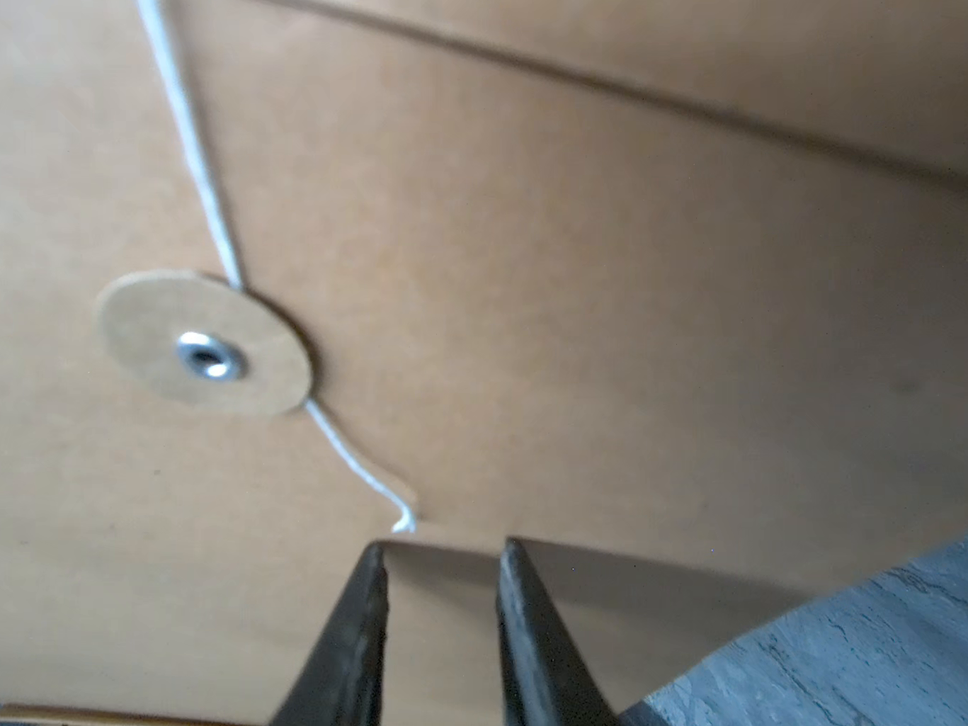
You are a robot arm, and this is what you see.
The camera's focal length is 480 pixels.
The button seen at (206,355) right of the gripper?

nope

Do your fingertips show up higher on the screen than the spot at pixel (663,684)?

yep

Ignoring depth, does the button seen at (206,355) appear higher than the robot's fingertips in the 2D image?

yep

